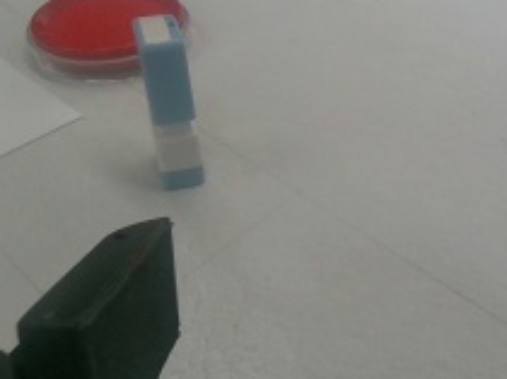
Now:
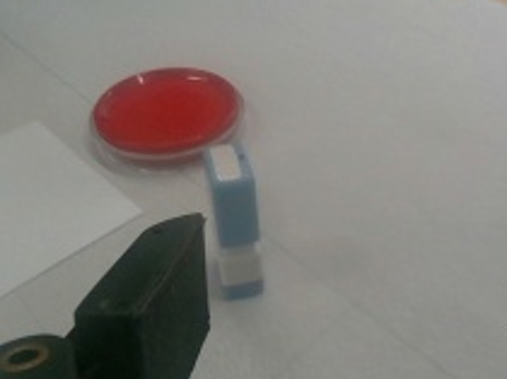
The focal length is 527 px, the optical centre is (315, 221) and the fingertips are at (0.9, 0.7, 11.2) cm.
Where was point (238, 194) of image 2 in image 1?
[166, 58]
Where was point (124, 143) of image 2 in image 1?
[62, 50]
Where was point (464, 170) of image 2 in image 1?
[414, 78]
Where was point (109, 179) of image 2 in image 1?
[48, 88]
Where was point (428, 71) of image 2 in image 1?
out of view
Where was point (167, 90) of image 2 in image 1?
[109, 4]
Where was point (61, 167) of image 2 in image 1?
out of view
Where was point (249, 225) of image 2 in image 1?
[184, 100]
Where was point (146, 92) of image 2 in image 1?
[86, 6]
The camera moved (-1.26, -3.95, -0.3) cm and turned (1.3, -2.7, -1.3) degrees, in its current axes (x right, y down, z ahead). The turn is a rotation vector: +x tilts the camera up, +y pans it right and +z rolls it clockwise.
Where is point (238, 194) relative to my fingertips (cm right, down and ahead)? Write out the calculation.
Match in image 1: (166, 58)
Lens distortion: small
Without the rotation = (166, 58) rotated by (-1.3, 2.7, 1.3) degrees = (197, 70)
Parallax in y = 70 - 194 = -124 px
Pixels from centre = 70 - 221 = -151 px
Depth = (focal length * move down - pixels from centre * move ahead) / parallax = (527 * (-3.95) - (-151) * (-0.3)) / (-124) = (-2081.65 - 45.3) / (-124) = -2126.95 / (-124) = 17.2 cm
Right of the camera = (x - centre x) * depth / focal length = (238 - 315) * 17.2 / 527 = -2.5 cm
Down from the camera = (y - centre y) * depth / focal length = (194 - 221) * 17.2 / 527 = -0.9 cm
Offset = (right, down, depth) - fingertips = (-2.5, -0.9, 17.2) - (0.9, 0.7, 11.2) = (-3.4, -1.6, 6.0) cm
Between the fingers? no
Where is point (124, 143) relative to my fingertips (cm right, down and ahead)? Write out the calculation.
Match in image 1: (62, 50)
Lens distortion: small
Without the rotation = (62, 50) rotated by (-1.3, 2.7, 1.3) degrees = (97, 61)
Parallax in y = 61 - 143 = -82 px
Pixels from centre = 61 - 221 = -160 px
Depth = (focal length * move down - pixels from centre * move ahead) / parallax = (527 * (-3.95) - (-160) * (-0.3)) / (-82) = (-2081.65 - 48) / (-82) = -2129.65 / (-82) = 26.0 cm
Right of the camera = (x - centre x) * depth / focal length = (124 - 315) * 26.0 / 527 = -9.4 cm
Down from the camera = (y - centre y) * depth / focal length = (143 - 221) * 26.0 / 527 = -3.8 cm
Offset = (right, down, depth) - fingertips = (-9.4, -3.8, 26.0) - (0.9, 0.7, 11.2) = (-10.3, -4.5, 14.8) cm
Between the fingers? no
